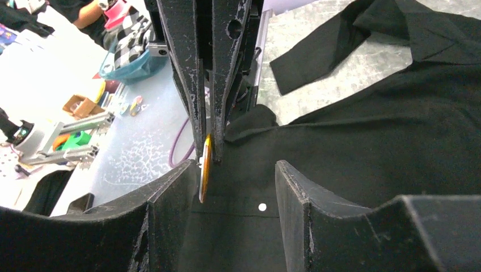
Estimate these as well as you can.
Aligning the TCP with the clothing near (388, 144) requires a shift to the right.
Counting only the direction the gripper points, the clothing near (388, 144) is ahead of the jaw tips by 13 cm.
